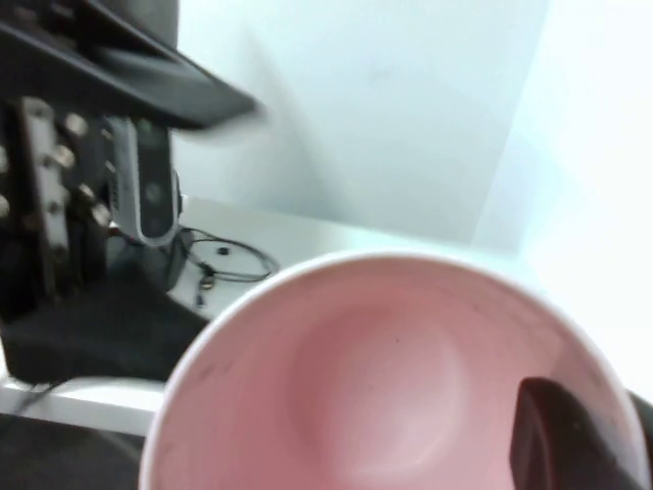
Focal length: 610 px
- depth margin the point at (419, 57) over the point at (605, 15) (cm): 17.9
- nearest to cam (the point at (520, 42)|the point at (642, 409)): point at (642, 409)
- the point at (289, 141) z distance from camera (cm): 95.8
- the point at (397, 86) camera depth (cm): 88.8
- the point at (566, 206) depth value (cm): 76.7
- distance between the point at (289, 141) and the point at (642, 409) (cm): 88.7
